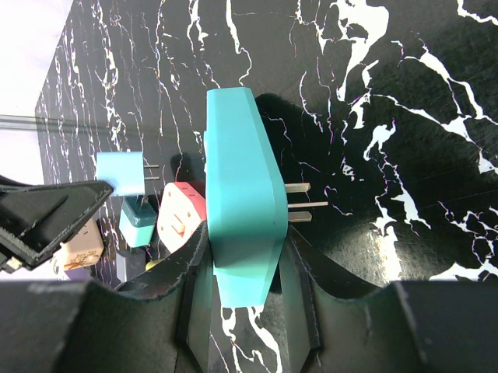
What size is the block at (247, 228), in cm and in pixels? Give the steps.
Actual span ≈ 13.8 cm
Opposite edges: (240, 87), (252, 305)
Span in the image = √((252 - 240)² + (305 - 87)²) = 218 px
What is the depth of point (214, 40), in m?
0.251
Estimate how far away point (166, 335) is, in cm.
6.2
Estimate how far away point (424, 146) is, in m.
0.145
